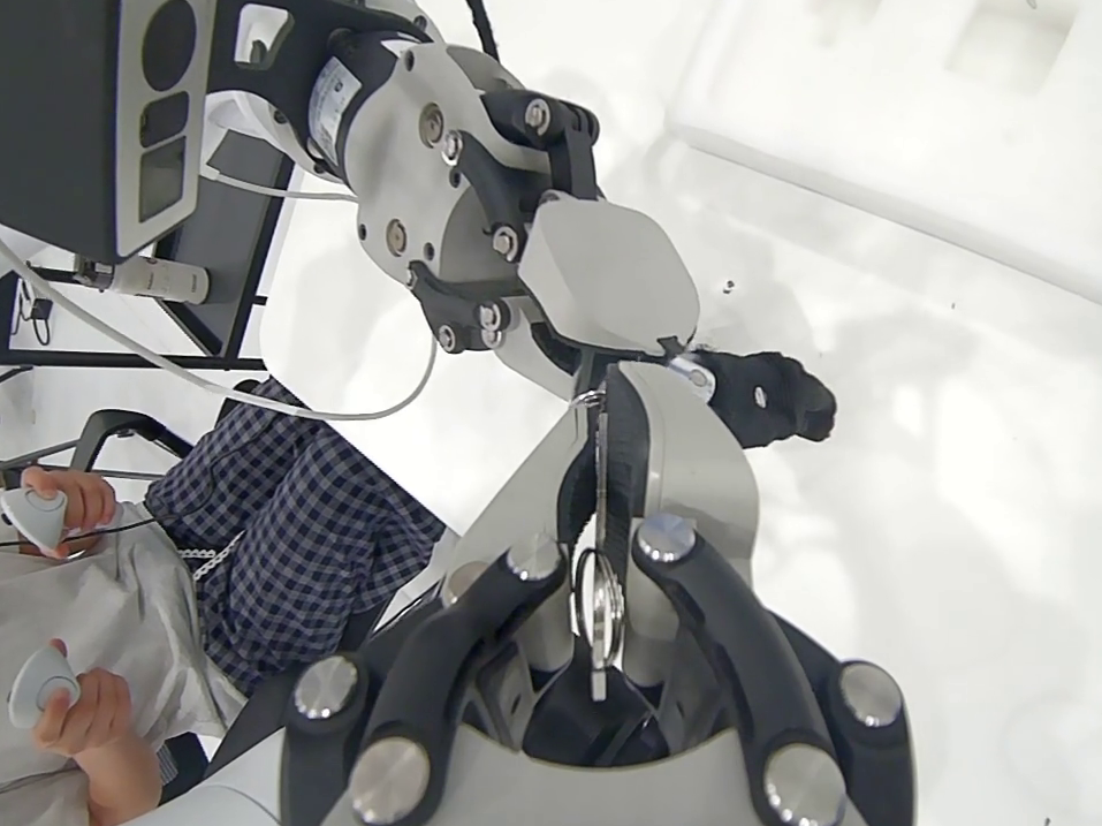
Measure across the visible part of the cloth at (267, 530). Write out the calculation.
Actual size ~ 31.3 cm
Endpoints: (192, 452), (350, 616)
Size in pixels = sqrt((350 - 192)**2 + (616 - 452)**2) = 228 px
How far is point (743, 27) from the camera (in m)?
0.331
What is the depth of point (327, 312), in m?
0.564
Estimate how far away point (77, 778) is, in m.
0.597
